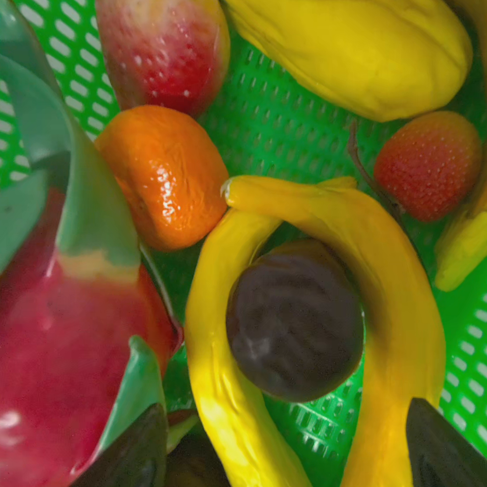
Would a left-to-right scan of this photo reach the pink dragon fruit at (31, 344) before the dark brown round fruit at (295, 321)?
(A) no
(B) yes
(B) yes
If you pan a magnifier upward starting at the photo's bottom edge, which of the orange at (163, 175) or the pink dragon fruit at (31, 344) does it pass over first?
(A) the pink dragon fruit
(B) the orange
(A) the pink dragon fruit
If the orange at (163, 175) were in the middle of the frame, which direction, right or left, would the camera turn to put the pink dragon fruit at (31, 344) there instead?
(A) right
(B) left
(B) left
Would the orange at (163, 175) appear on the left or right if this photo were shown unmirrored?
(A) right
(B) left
(B) left
